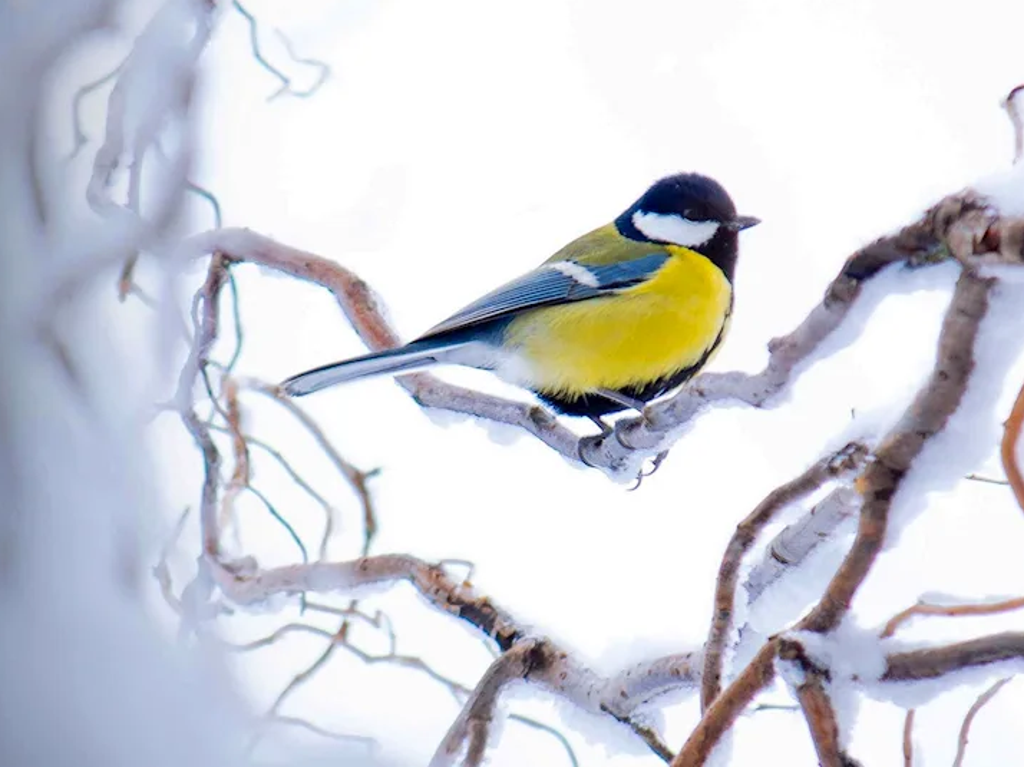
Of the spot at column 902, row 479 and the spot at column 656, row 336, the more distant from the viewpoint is the spot at column 656, row 336.
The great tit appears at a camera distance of 45 centimeters.
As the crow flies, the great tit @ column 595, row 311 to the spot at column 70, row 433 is 16 centimeters.
